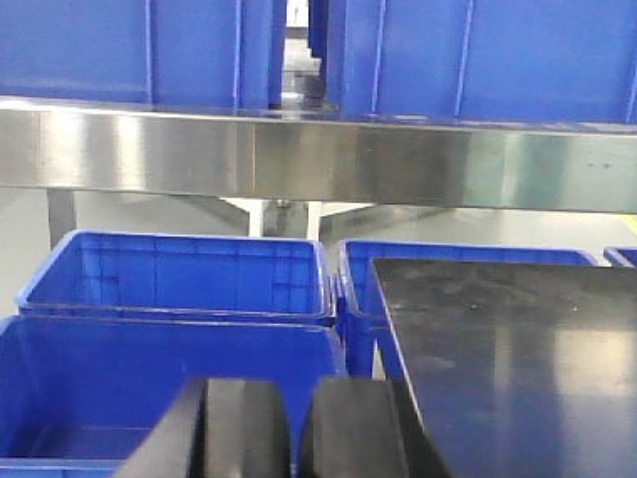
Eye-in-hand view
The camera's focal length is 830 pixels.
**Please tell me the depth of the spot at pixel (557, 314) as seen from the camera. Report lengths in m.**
Roughly 0.556 meters

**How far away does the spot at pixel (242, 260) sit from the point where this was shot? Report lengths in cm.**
Roughly 127.6 centimeters

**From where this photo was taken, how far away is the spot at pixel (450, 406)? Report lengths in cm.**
Roughly 43.5 centimeters

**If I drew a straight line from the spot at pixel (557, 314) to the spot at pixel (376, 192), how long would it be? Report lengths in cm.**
Roughly 15.1 centimeters

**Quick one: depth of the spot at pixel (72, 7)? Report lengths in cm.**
Roughly 59.2 centimeters

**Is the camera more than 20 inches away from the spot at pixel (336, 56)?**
Yes

